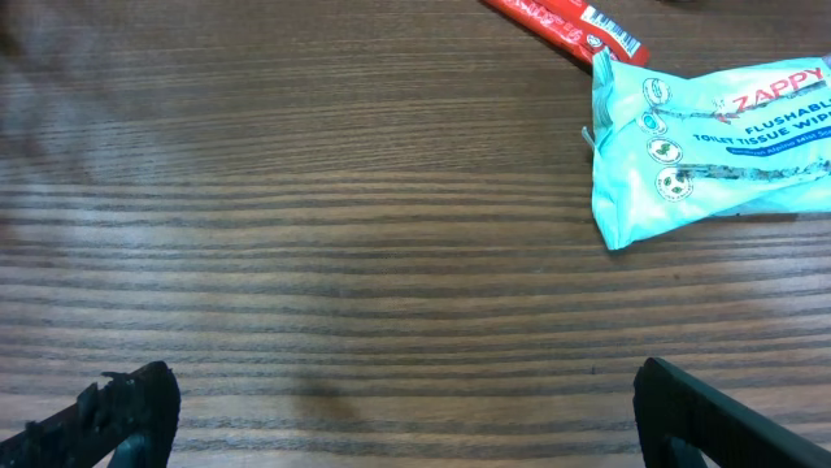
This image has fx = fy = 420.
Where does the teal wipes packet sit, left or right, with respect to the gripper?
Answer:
Right.
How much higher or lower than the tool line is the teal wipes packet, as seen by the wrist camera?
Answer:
30 mm up.
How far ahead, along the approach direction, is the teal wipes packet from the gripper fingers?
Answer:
About 102 mm.
